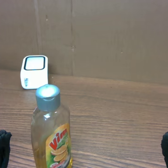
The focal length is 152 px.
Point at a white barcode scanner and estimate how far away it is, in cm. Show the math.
Pixel: (35, 71)
Edges: (20, 72), (47, 72)
Size in pixels = 47 - 20 = 27 px
Physical size ≈ 8.9 cm
Depth = focal length × physical size / size in pixels = 152 × 8.9 / 27 = 50.1 cm
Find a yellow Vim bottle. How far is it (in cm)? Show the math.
Pixel: (51, 130)
Edges: (31, 127), (69, 125)
Size in pixels = √((69 - 31)² + (127 - 125)²) = 38 px
Physical size ≈ 5.3 cm
Depth = focal length × physical size / size in pixels = 152 × 5.3 / 38 = 21.2 cm
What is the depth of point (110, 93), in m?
0.526
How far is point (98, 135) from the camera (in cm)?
34.5
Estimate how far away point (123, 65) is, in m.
0.600
